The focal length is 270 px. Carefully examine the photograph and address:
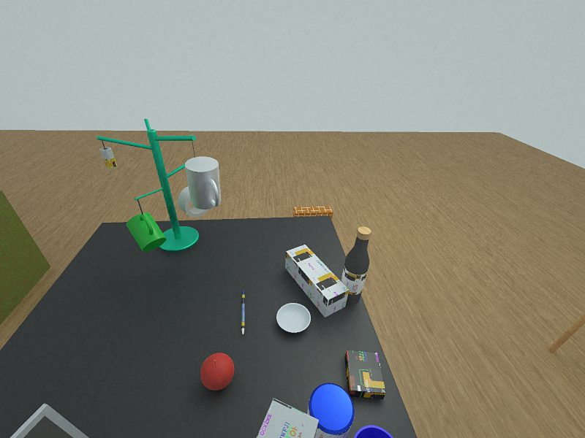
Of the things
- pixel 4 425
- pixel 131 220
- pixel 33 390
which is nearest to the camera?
pixel 4 425

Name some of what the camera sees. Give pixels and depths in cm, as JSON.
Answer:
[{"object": "box", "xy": [316, 280], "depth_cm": 71.8}, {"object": "bowl", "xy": [293, 317], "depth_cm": 69.8}, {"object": "mug", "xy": [145, 231], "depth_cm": 74.2}]

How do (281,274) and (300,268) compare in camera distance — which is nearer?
(300,268)

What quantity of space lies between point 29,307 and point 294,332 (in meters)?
1.94

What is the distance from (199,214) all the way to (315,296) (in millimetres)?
505

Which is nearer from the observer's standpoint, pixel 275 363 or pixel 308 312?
pixel 275 363

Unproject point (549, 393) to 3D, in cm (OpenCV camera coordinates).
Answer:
(130.2, 88.3, 138.3)

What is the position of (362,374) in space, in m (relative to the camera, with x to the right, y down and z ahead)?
(0.145, 0.322, 0.565)

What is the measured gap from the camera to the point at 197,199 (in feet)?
2.32

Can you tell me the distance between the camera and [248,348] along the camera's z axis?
0.63 meters

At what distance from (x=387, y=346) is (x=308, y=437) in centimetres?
139.5

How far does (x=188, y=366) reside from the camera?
0.59 metres

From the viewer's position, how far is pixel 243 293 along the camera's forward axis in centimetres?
75.0

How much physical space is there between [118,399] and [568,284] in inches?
110.33

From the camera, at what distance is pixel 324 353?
2.058 ft

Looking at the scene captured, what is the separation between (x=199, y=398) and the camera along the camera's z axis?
541mm

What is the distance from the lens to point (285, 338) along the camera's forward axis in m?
0.66

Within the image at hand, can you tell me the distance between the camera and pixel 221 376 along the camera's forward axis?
528 mm
